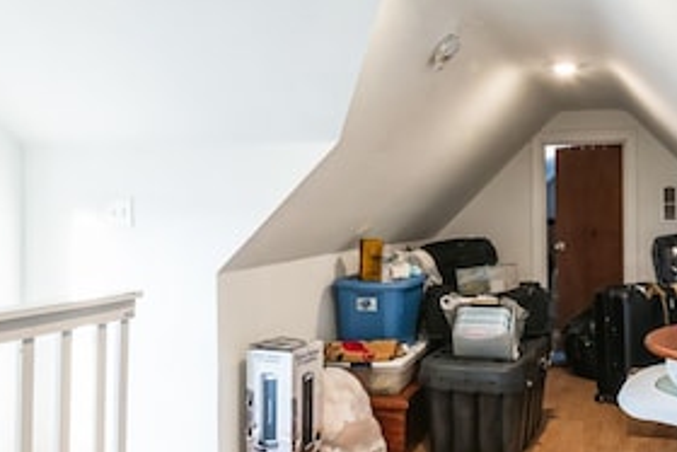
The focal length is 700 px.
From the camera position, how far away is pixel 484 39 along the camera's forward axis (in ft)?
9.91

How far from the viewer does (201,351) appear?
3.13 m

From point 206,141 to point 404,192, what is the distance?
1.30m

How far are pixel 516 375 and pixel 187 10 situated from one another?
2163mm

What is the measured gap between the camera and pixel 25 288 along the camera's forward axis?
3643 millimetres

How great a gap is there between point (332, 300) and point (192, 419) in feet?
3.47

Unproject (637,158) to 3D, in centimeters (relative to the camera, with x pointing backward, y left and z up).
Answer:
(-524, -240, 54)

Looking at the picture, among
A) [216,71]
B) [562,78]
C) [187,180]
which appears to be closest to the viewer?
[216,71]

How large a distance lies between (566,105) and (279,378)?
10.7 feet

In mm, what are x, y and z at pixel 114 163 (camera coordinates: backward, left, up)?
(-3389, 975, 291)

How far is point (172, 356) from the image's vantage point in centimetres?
319

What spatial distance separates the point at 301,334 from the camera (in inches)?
143

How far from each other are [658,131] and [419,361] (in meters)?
2.59

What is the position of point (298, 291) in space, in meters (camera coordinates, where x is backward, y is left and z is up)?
(-3.63, 0.17, -0.33)

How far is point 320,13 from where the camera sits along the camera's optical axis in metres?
2.34

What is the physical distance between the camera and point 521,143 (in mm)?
5440

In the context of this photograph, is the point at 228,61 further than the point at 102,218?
No

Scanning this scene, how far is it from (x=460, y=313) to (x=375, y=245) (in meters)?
0.77

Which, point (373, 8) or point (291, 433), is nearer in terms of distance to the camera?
point (373, 8)

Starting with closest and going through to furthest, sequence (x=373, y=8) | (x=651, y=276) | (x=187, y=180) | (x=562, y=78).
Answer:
(x=373, y=8)
(x=187, y=180)
(x=562, y=78)
(x=651, y=276)

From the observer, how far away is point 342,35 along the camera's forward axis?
239 cm

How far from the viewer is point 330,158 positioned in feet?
9.55
